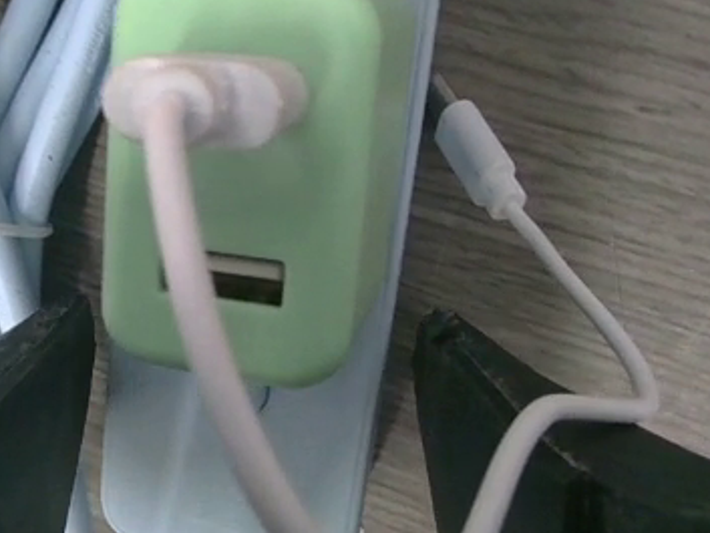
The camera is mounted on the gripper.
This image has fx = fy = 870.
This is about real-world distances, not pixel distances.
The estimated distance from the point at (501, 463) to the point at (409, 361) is 66 mm.
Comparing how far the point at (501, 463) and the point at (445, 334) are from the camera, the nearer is the point at (501, 463).
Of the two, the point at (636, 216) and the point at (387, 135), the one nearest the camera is the point at (387, 135).
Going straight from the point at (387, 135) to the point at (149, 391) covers 69 mm.
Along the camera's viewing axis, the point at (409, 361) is 159 mm out.
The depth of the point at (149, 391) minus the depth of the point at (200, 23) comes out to 60 mm.
